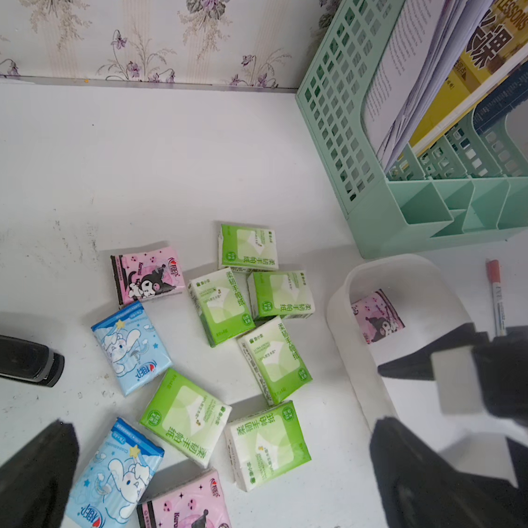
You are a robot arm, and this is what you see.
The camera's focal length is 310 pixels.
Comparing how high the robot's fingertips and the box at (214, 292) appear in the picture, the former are lower.
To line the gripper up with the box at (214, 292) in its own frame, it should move 1.3cm to the left and 10.9cm down.
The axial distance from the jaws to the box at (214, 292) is 24.1cm.
